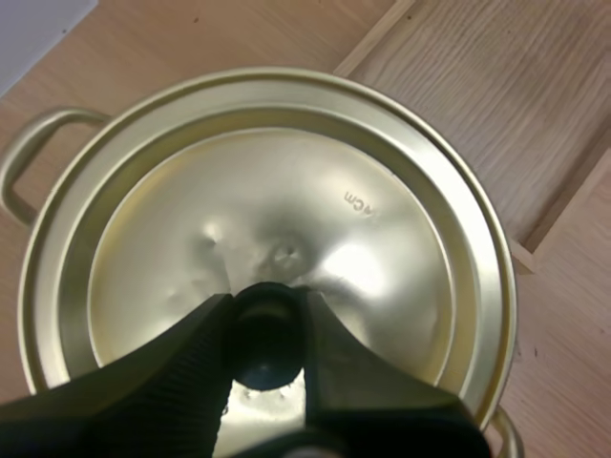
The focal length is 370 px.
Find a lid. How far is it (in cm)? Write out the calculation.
Position in the image: (241, 178)
Endpoints: (38, 219), (509, 256)
Size in the image = sqrt((509 - 38)^2 + (256 - 219)^2) = 472 px
Real size: about 16.8 cm
Depth = focal length * real size / size in the image = 370 * 16.8 / 472 = 13.2 cm
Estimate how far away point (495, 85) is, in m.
0.235
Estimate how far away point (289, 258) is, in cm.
14.2
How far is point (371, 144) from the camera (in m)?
0.138
